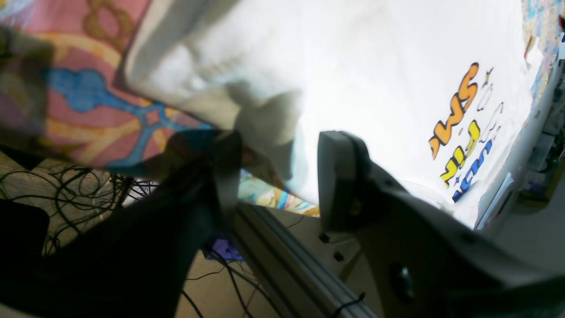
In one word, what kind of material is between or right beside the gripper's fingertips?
Fabric

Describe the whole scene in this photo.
Dark gripper fingers reach in from the bottom over a piece of white fabric with colourful lettering printed on it. The fabric lies on a surface with a bright, multicoloured pattern. Below the edge of that surface, tangled dark cables and a grey bar can be seen.

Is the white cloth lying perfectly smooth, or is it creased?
Creased and bunched up

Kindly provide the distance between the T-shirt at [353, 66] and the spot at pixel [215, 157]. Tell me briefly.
Straight-line distance, the T-shirt at [353, 66] to the spot at pixel [215, 157]: 98 mm.

